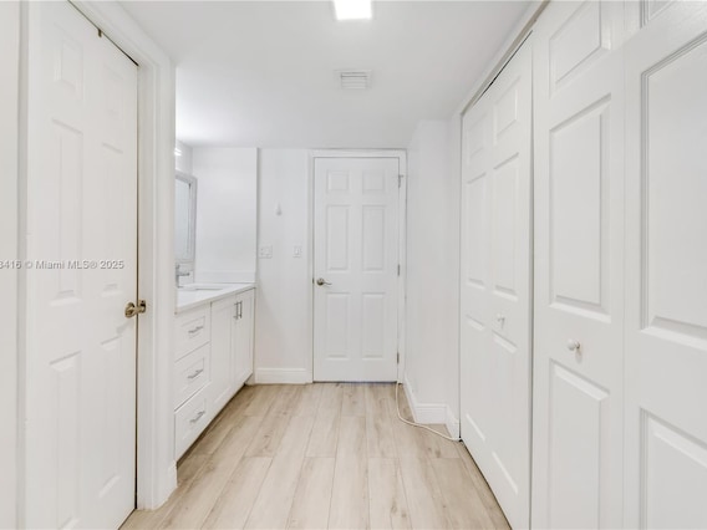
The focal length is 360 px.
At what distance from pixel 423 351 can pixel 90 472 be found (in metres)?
1.87

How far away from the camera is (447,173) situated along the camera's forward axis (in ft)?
8.16

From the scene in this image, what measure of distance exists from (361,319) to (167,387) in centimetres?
184

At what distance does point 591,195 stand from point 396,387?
2.54 metres

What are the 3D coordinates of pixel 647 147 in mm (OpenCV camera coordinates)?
(677, -271, 805)

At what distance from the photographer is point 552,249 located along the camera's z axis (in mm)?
1210

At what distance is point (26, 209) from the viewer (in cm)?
103

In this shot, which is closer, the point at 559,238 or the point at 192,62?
the point at 559,238

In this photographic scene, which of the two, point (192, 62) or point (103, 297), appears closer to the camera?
point (103, 297)

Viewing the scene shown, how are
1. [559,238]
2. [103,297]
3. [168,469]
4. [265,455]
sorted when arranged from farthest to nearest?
1. [265,455]
2. [168,469]
3. [103,297]
4. [559,238]

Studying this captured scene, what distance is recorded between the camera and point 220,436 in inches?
91.6

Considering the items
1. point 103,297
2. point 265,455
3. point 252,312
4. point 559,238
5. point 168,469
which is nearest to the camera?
point 559,238

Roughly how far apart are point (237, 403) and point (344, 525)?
1.60 meters

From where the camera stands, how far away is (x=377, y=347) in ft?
10.8

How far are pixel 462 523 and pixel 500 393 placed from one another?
1.88ft

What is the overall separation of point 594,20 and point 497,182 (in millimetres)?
753

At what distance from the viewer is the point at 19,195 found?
1020 millimetres

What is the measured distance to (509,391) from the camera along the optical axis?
1550mm

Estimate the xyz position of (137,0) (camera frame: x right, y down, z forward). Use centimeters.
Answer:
(-81, -99, 136)

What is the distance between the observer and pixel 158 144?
166 centimetres

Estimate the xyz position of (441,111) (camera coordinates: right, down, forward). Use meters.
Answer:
(0.58, -1.01, 2.33)

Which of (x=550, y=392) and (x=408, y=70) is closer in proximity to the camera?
(x=550, y=392)

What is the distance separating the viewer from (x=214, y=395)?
7.92 feet
